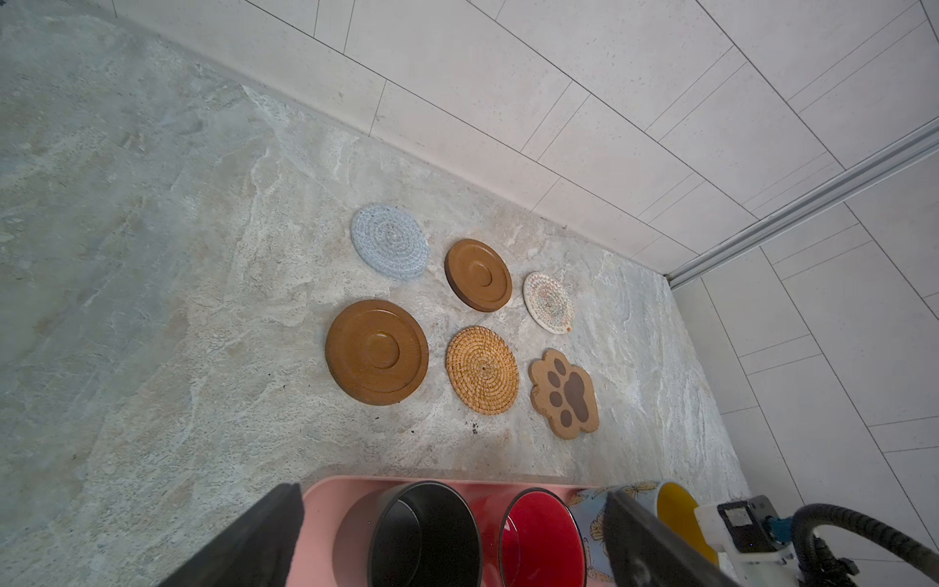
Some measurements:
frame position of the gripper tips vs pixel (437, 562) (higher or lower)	higher
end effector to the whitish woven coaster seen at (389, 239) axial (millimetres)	359
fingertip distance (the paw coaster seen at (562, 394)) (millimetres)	404
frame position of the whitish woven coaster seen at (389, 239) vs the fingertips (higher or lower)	higher
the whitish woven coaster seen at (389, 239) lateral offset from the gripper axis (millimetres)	79 to the left
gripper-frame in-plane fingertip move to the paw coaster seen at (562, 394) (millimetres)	157 to the right / 218 down
